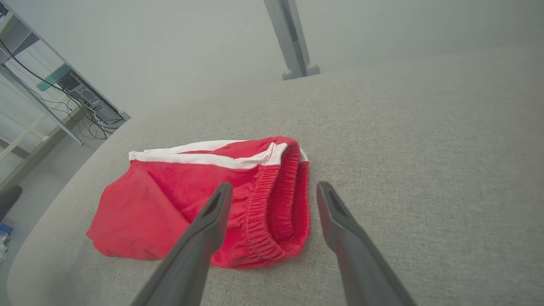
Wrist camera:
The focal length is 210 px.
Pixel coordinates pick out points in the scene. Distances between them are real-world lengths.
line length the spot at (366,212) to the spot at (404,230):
2.7cm
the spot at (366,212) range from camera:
16.5cm
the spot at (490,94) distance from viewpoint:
19.6cm
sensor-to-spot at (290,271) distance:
15.9cm
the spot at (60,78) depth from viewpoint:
106.6cm
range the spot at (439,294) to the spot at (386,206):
6.2cm
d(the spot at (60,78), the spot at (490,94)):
163.4cm
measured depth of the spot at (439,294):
11.9cm
